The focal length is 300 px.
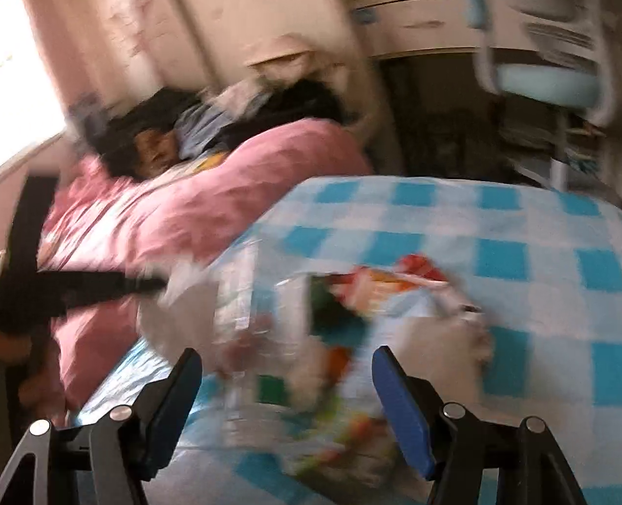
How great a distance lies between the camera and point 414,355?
126 millimetres

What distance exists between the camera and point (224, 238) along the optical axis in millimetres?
407

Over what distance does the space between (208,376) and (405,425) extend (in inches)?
7.96

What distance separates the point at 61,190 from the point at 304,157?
1.22m

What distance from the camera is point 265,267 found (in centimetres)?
33.6

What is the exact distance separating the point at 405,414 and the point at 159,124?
4.192 ft

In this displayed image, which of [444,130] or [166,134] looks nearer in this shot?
[166,134]

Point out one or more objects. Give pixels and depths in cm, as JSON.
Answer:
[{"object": "white tissue", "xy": [183, 287], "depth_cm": 22.5}]

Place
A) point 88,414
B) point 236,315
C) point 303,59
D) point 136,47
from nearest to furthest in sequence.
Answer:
1. point 236,315
2. point 88,414
3. point 303,59
4. point 136,47

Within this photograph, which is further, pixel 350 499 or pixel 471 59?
pixel 471 59

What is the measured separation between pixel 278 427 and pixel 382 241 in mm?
216

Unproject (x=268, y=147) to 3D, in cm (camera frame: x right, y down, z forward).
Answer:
(-8.2, -21.2, 57.4)

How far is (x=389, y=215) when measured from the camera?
13.62 inches

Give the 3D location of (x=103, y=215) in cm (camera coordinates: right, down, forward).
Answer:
(-59.0, -12.1, 71.3)

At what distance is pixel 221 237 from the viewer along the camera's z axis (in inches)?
16.06

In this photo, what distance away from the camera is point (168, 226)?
414 mm

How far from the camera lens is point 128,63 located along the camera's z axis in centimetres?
116.1

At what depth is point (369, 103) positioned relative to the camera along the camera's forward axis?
87.7 centimetres
